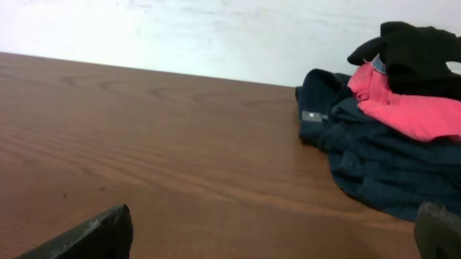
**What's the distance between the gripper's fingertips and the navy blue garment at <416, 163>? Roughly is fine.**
Close to 30 cm.

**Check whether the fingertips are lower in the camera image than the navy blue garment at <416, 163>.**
Yep.

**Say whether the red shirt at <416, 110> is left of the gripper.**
nope

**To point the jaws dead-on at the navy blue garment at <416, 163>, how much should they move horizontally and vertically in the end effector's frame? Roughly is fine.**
Shift 17 cm to the right and 11 cm down.

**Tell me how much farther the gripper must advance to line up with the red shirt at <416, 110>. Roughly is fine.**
I'd say 24 cm.

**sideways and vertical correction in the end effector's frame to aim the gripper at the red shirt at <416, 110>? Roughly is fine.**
The alignment correction needed for the red shirt at <416, 110> in the end effector's frame is 17 cm to the right and 6 cm down.

